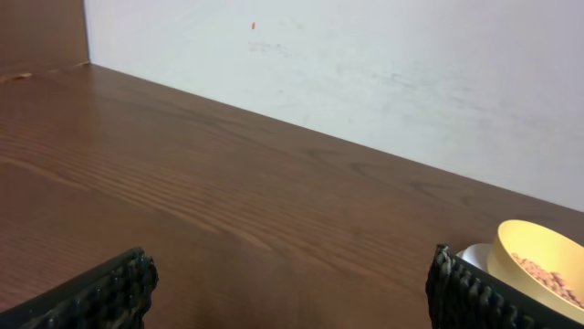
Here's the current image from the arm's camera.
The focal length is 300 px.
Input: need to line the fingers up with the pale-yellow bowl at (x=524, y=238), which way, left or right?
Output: right
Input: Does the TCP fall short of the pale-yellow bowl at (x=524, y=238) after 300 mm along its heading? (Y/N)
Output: N
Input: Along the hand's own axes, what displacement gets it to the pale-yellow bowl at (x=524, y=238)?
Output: right: 262 mm; down: 149 mm; forward: 193 mm
